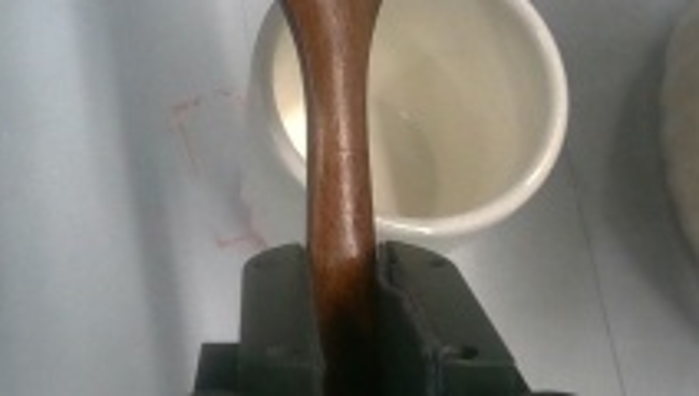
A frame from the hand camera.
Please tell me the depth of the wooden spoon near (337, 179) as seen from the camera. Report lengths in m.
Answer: Close to 0.093 m.
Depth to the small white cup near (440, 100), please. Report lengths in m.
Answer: Estimated at 0.191 m.
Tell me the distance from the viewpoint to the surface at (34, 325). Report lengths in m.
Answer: Close to 0.181 m.
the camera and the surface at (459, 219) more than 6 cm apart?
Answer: Yes.
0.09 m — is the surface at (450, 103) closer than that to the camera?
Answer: No.
